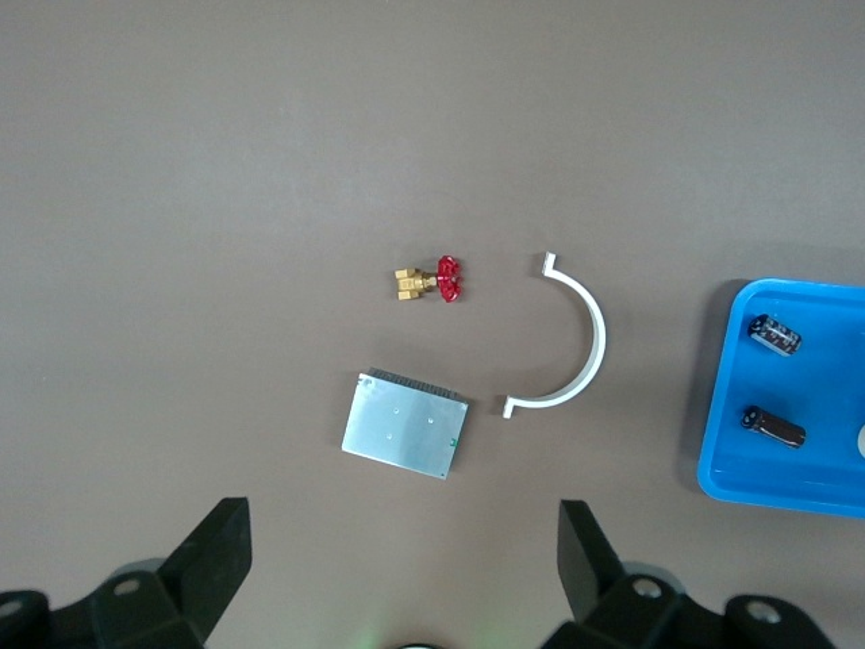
For the next grasp on the red valve at <449, 277>, shift left or shift right?
=> right
The red valve at <449, 277>: how far in front of the fingers, along the direction the hand points (cm)? Roughly is fine.
=> 42
